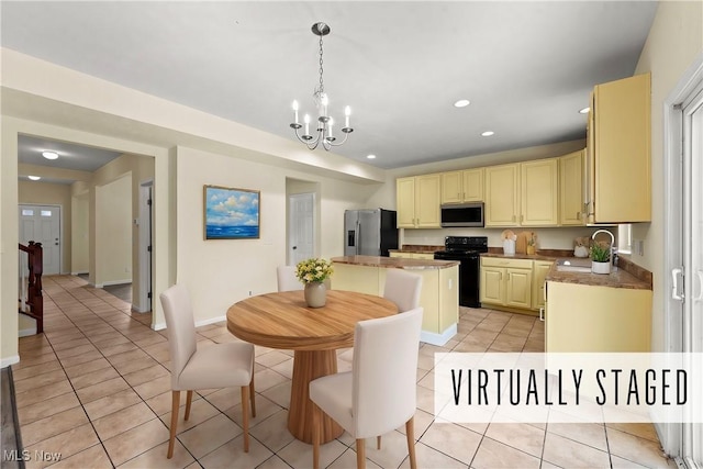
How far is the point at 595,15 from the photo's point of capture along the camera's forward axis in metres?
1.82

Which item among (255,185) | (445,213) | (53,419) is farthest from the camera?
(445,213)

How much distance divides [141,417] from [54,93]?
2547 millimetres

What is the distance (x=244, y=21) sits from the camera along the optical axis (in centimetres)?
187

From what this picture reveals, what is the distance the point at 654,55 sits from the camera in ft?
6.15

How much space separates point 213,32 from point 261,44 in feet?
1.02

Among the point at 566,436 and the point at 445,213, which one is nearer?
the point at 566,436

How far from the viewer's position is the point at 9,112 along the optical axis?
2592 mm

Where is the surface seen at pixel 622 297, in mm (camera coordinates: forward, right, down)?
(2053, 1882, 435)

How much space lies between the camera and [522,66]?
2389mm

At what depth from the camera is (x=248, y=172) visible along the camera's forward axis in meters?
4.31

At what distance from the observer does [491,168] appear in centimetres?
475

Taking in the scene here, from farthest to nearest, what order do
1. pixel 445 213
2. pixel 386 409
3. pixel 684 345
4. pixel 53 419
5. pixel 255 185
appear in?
pixel 445 213 > pixel 255 185 > pixel 53 419 > pixel 684 345 > pixel 386 409

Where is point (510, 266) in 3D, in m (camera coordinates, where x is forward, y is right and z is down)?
(4.38, 2.35, 0.47)

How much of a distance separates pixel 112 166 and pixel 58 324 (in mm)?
2992

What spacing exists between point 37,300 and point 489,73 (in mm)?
5567

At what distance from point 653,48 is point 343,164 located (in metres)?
3.93

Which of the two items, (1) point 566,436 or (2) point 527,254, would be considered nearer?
(1) point 566,436

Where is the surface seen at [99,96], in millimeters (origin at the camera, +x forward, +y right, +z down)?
(2549, -2175, -1194)

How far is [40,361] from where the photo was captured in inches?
110

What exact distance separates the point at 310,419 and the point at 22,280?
171 inches

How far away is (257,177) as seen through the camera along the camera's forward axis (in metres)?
4.42

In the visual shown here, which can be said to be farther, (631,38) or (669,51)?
(631,38)
